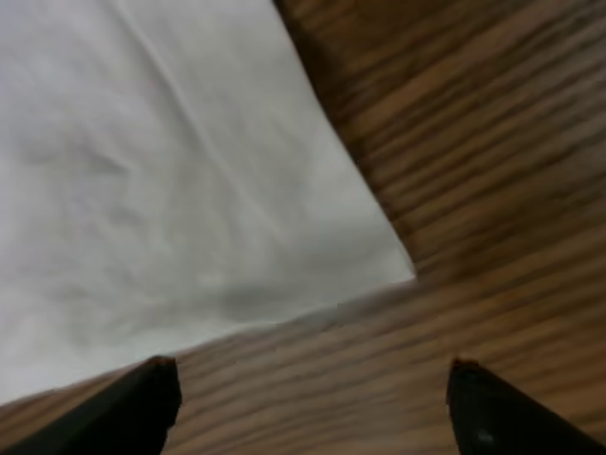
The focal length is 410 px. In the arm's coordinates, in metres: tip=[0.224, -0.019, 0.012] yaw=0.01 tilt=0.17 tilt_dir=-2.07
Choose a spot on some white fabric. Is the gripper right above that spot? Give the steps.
White fabric: pixel (147, 212)
Going straight down, the gripper lands at: (319, 309)
Offset right in the image ~ -0.043 m
Offset up in the image ~ 0.027 m
Image right, in the arm's axes = (cos(yaw), sin(yaw)) = (cos(0.01), sin(0.01)) = (1.000, 0.010)
Image up, in the arm's axes = (-sin(yaw), cos(yaw)) = (-0.010, 1.000)
Move = offset right * image right + offset up * image up = -0.043 * (1.000, 0.010) + 0.027 * (-0.010, 1.000) = (-0.043, 0.027) m
Goal = tip + move = (0.224, -0.019) + (-0.043, 0.027) = (0.181, 0.008) m
Distance to move = sqrt((-0.043)**2 + 0.027**2) = 0.051 m
Lined up (within 0.02 m)? 0.051 >= 0.02, so no
